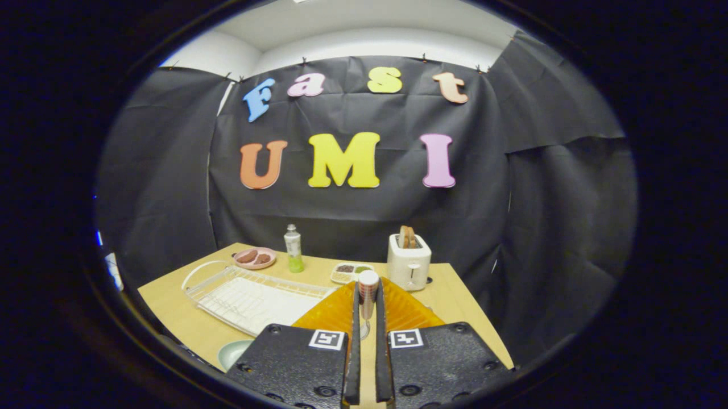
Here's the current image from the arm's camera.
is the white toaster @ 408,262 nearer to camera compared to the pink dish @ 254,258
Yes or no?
yes
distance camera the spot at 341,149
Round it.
0.85 m
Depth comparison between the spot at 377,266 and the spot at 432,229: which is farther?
the spot at 432,229
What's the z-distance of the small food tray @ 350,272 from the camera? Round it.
0.66 m
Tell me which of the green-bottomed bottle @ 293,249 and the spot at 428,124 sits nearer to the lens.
the green-bottomed bottle @ 293,249
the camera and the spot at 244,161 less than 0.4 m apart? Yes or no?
no
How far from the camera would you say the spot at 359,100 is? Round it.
0.81 m
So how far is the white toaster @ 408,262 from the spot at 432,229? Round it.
0.41 m
